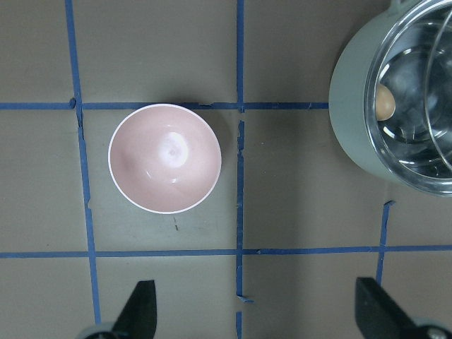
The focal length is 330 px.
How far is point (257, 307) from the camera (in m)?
0.565
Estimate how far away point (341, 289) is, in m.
0.563
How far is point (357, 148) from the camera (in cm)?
41.9
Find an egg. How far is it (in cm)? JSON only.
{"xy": [385, 102], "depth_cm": 43.0}
